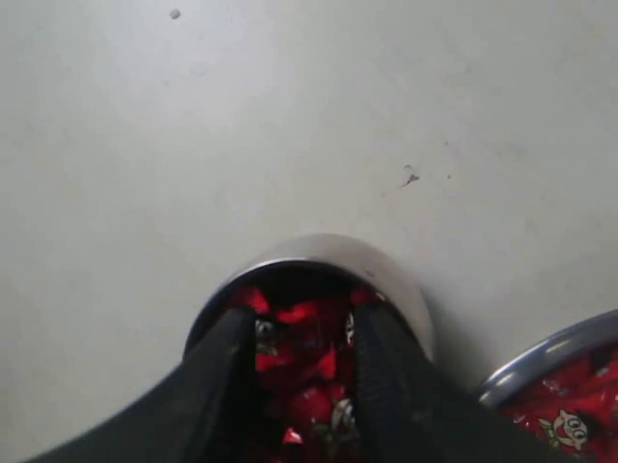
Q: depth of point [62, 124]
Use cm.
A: Point [62, 124] sits about 22.8 centimeters away.
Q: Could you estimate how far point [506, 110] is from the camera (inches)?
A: Looks like 7.5 inches.
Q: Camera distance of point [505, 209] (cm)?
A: Maybe 18.9 centimeters.
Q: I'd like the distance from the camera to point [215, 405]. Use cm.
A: About 7.4 centimeters.
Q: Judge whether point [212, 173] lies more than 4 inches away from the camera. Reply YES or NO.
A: YES
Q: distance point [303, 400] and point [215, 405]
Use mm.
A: Roughly 58 millimeters.
